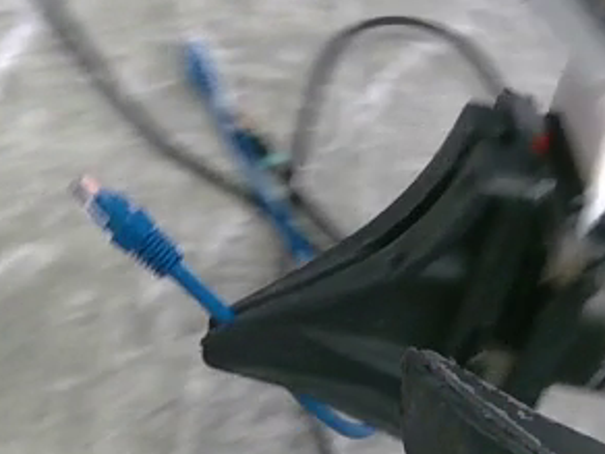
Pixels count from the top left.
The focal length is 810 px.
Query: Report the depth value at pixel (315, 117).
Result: 55.6 cm
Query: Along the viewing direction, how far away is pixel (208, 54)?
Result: 51.1 cm
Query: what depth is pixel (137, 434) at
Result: 40.1 cm
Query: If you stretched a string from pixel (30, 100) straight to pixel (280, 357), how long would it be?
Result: 23.3 cm
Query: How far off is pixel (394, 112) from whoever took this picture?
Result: 60.8 cm
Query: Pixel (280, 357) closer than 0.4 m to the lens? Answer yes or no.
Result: yes
